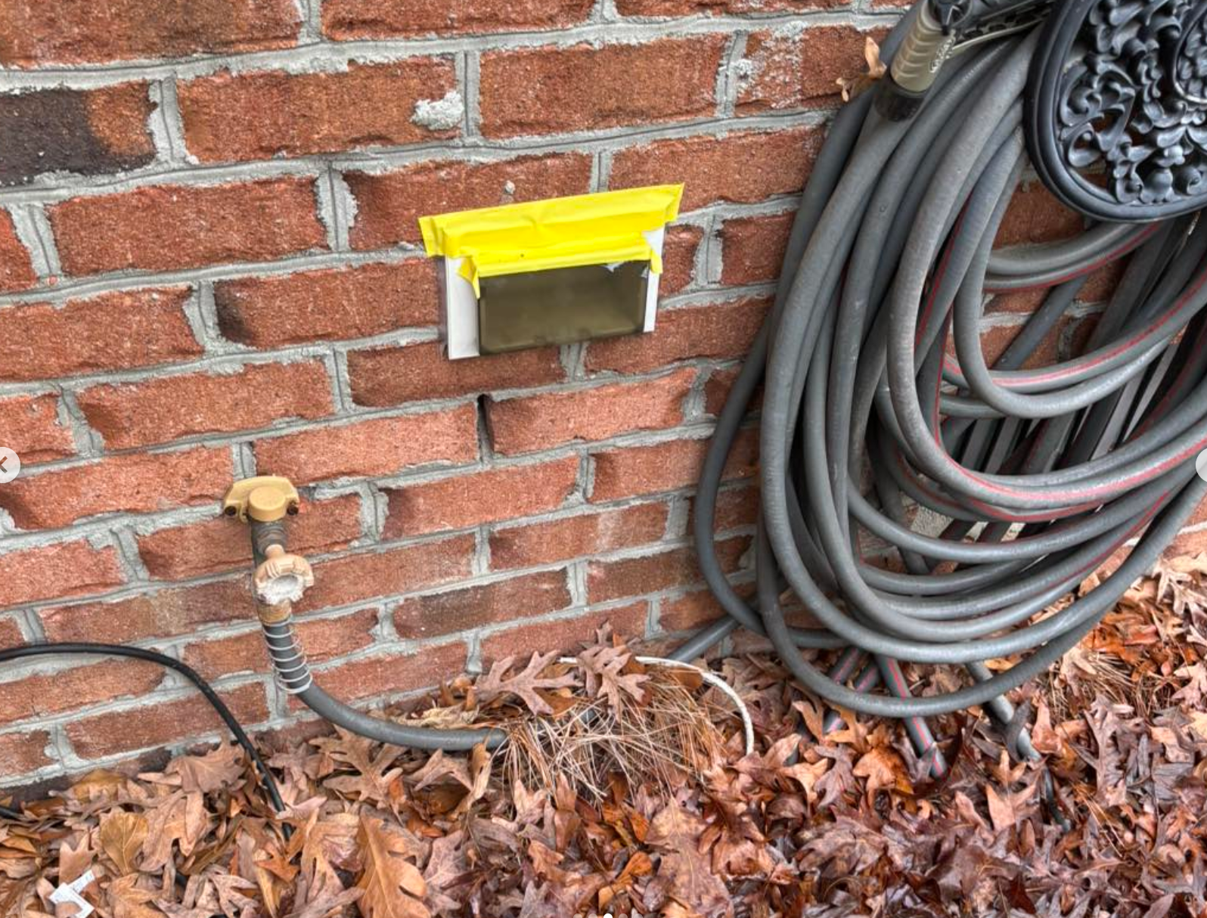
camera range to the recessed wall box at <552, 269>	110.3 centimeters.
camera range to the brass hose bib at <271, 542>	114.9 centimeters.
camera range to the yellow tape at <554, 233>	109.4 centimeters.
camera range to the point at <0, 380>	105.1 centimeters.
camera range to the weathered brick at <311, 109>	99.8 centimeters.
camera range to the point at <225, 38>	95.5 centimeters.
